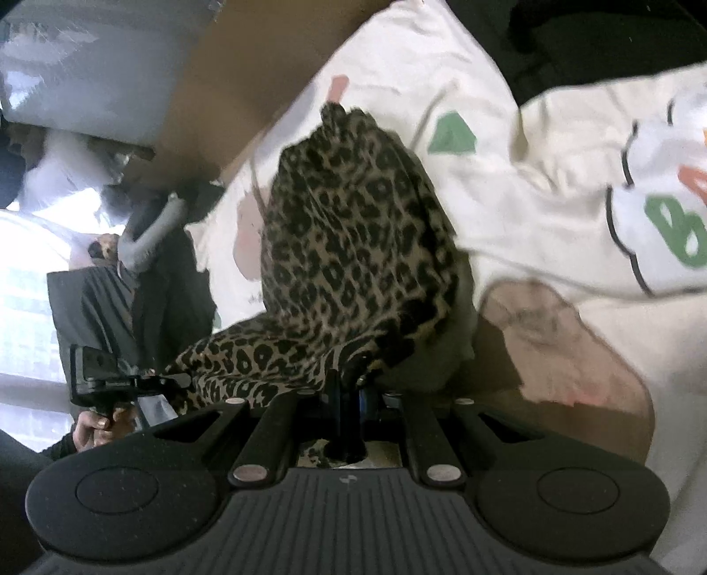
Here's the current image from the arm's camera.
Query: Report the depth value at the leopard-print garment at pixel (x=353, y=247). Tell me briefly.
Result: Around 0.277 m.
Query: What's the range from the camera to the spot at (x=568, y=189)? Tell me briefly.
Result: Maybe 0.159 m.
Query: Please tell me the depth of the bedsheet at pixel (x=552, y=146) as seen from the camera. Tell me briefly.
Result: 0.176 m.
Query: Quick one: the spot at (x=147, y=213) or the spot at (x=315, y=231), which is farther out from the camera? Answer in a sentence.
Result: That would be the spot at (x=147, y=213).
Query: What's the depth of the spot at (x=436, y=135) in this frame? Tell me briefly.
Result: About 0.252 m.
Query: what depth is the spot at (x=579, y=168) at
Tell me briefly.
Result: Maybe 0.155 m.
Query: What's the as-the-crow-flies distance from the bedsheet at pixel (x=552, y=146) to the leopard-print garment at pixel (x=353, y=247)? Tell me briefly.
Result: Roughly 0.178 m.
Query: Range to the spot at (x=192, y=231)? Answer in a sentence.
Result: The depth is 0.761 m.
